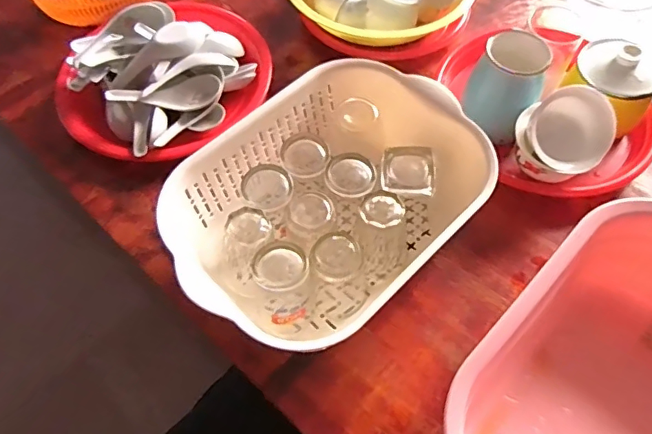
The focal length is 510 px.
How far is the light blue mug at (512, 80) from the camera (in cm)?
54.8
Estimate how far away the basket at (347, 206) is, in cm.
50.1
